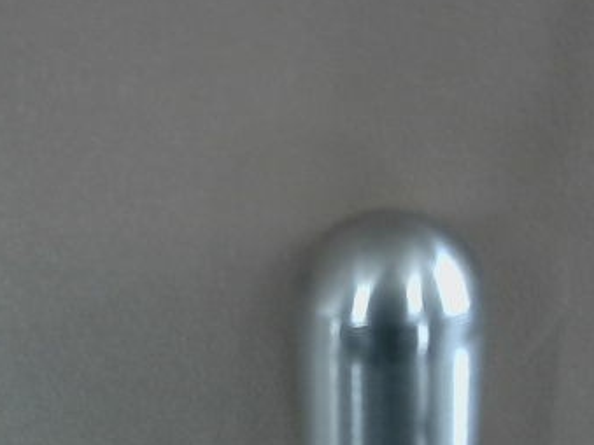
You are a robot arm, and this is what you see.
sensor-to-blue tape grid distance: no blue tape grid visible
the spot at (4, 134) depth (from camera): 0.11 m
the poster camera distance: not in this picture
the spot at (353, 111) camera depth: 0.11 m
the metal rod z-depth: 0.12 m
